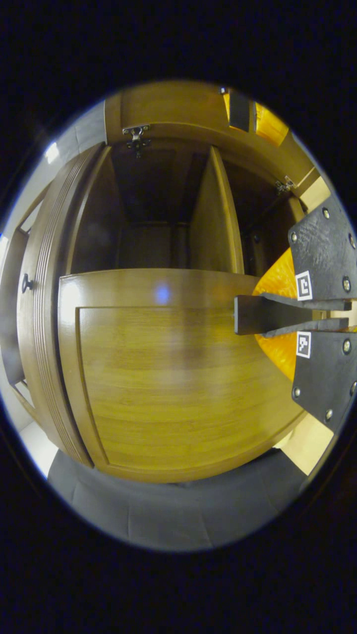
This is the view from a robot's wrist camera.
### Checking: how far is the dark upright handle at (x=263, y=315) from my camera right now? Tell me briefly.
Roughly 10.7 centimeters from the viewpoint.

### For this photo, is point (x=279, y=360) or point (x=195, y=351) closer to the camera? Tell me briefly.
Looks like point (x=279, y=360).

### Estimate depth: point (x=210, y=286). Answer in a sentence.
I'd estimate 12.9 centimeters.

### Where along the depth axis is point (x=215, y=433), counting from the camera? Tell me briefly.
About 13.5 centimeters.

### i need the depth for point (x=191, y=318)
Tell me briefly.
Depth: 12.8 centimeters.

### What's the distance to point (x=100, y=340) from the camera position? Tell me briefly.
Somewhere near 11.6 centimeters.

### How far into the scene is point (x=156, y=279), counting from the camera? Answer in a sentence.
I'd say 12.3 centimeters.

